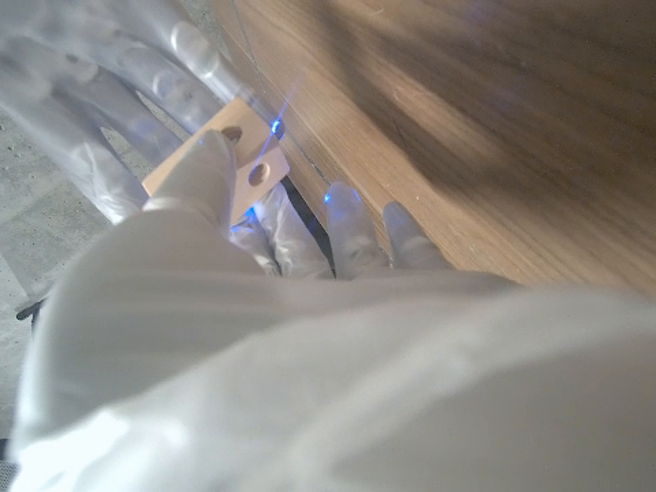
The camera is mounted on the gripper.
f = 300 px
* **depth reading for the block located at (x=238, y=118):** 13.9 centimeters.
* **depth to pixel (x=421, y=40):** 15.4 centimeters.
* **pixel (x=397, y=77) range from camera:** 18.6 centimeters.
* **closest between pixel (x=577, y=211) and pixel (x=220, y=172):** Pixel (x=220, y=172).
